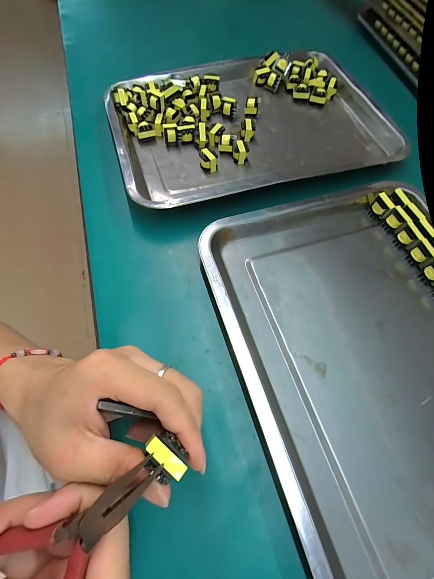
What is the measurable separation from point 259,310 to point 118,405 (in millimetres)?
166

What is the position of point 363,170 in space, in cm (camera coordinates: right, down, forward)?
(18.6, -15.2, 33.7)

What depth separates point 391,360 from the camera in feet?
0.834

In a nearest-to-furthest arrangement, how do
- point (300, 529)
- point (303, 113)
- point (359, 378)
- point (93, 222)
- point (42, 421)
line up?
point (42, 421) < point (300, 529) < point (359, 378) < point (93, 222) < point (303, 113)

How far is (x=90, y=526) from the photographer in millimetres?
130

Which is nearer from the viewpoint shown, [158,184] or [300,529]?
[300,529]

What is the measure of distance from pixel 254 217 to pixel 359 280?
5.31 inches

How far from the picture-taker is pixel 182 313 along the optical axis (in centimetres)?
27.2

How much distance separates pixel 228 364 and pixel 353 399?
0.381ft

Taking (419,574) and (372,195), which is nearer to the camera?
(419,574)

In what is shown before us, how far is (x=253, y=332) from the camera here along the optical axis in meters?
0.263

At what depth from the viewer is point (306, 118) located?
16.45 inches

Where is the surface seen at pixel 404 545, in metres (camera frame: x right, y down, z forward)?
(0.142, 0.193, 0.199)

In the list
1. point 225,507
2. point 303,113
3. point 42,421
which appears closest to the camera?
point 42,421

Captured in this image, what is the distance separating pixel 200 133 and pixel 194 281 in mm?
210

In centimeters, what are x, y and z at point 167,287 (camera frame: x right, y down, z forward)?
(-5.3, -0.2, 28.4)

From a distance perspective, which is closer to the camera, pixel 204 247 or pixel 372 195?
pixel 204 247

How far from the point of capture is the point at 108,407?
14.9 centimetres

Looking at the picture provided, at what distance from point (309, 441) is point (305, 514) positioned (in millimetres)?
49

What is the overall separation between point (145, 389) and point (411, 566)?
0.240m

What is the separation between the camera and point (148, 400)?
0.147 meters

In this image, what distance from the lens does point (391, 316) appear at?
0.274 m

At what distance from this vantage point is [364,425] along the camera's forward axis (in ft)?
0.755
